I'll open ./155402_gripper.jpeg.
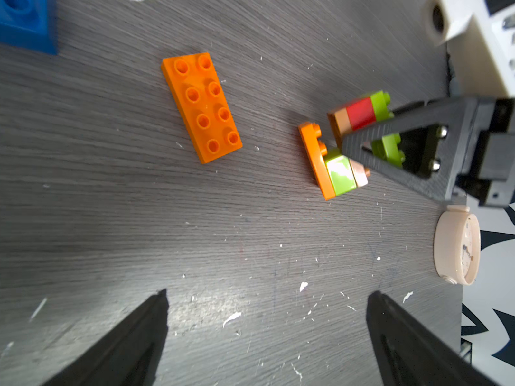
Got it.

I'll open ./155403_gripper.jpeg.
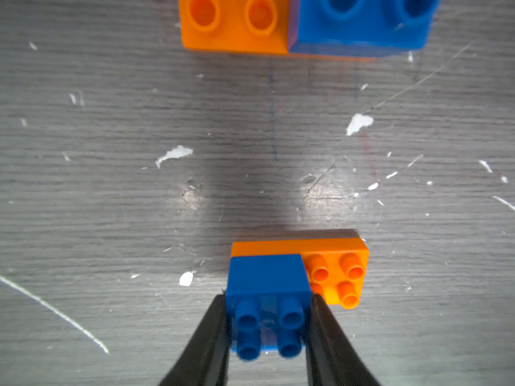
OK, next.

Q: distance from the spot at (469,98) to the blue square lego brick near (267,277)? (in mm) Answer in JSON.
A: {"value_mm": 94}
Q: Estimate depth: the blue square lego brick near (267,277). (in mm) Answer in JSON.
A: {"value_mm": 81}
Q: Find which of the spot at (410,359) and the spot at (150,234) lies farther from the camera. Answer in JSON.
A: {"value": "spot at (410,359)"}
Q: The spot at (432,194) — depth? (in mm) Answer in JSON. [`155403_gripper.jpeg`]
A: {"value_mm": 88}
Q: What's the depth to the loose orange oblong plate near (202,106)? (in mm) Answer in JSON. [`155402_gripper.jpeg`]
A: {"value_mm": 143}
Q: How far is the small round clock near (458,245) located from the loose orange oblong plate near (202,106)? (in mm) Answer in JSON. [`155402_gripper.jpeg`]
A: {"value_mm": 456}
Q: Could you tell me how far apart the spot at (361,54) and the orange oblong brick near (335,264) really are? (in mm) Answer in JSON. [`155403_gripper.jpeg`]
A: {"value_mm": 73}
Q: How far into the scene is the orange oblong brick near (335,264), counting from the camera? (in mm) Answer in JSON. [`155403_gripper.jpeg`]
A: {"value_mm": 91}
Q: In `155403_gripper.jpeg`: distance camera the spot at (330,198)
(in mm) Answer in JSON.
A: {"value_mm": 88}
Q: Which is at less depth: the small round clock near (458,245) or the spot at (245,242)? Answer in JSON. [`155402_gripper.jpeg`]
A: {"value": "spot at (245,242)"}
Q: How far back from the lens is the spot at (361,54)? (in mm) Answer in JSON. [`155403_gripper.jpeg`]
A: {"value_mm": 65}
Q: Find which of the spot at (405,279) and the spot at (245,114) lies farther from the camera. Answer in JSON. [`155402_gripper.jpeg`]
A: {"value": "spot at (405,279)"}
